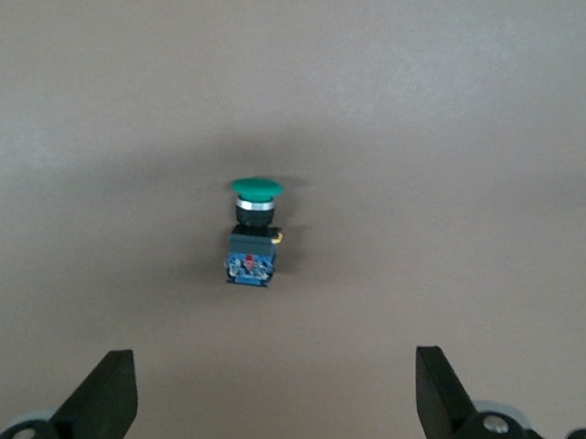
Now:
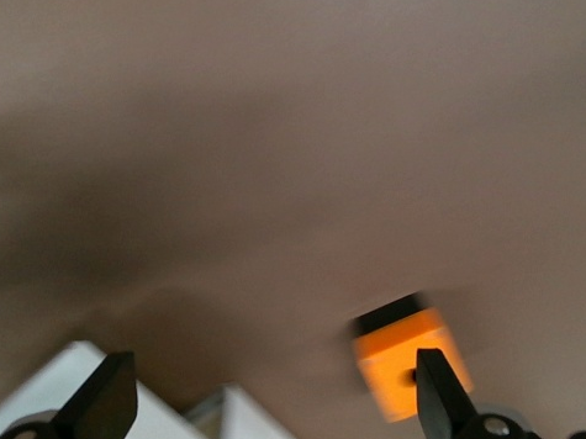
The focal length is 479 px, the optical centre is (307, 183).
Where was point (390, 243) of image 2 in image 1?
out of view
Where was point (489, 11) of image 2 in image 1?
[365, 237]
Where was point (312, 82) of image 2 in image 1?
[178, 278]
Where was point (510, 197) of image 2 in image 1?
[379, 428]
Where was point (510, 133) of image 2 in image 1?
[382, 361]
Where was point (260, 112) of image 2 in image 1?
[123, 298]
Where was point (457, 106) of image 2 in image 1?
[325, 325]
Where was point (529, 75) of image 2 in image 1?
[406, 306]
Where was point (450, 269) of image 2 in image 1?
out of view
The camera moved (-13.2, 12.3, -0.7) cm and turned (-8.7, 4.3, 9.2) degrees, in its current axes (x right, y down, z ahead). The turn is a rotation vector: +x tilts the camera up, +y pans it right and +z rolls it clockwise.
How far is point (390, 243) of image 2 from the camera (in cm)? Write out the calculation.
Same point in image 1: out of view, so can't triangulate
Depth ≈ 45.1 cm
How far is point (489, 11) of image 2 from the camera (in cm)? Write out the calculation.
Same point in image 1: (365, 237)
Lens distortion: small
Corrected for the turn = (365, 237) rotated by (8.7, -4.3, -9.2) degrees = (331, 157)
Shift in x = 331 - 489 = -158 px
Pixels from centre = 331 - 307 = 24 px
Depth = (focal length * move right - pixels from centre * move ahead) / shift = (479 * (-13.2) - 24 * (-0.7)) / (-158) = (-6322.8 - (-16.8)) / (-158) = -6306 / (-158) = 39.9 cm
